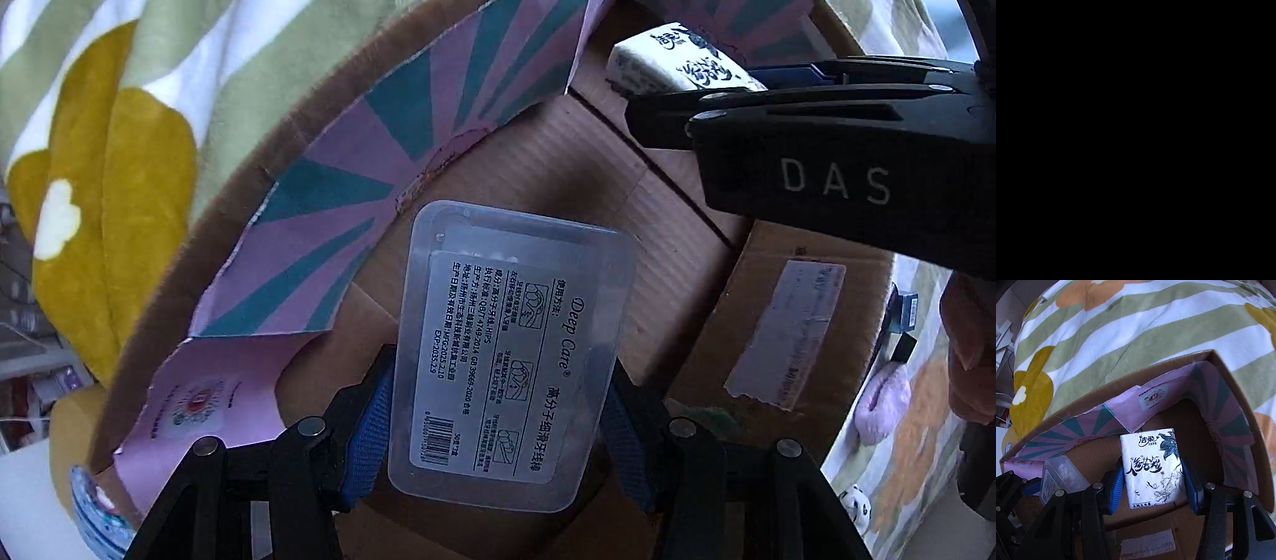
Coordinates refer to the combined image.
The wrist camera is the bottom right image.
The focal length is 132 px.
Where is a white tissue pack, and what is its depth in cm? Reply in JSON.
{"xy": [1152, 470], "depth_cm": 9.7}
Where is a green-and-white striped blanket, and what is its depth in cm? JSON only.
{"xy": [1131, 344], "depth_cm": 19.3}
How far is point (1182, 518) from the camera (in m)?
0.13
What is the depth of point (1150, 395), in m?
0.12
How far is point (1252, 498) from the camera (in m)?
0.06
